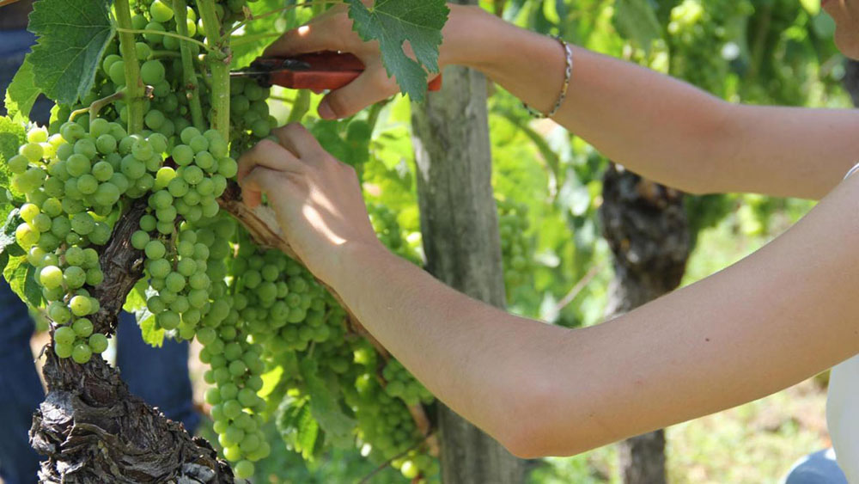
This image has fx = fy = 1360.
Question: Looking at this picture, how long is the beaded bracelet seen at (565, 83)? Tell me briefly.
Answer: It measures roughly 70 mm.

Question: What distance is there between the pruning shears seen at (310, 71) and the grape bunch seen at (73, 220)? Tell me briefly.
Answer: My estimate is 243 mm.

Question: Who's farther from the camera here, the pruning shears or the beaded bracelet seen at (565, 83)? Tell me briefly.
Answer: The beaded bracelet, it's more distant.

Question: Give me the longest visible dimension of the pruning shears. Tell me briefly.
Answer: About 165 mm, I think.

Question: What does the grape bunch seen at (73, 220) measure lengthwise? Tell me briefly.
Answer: around 155 mm

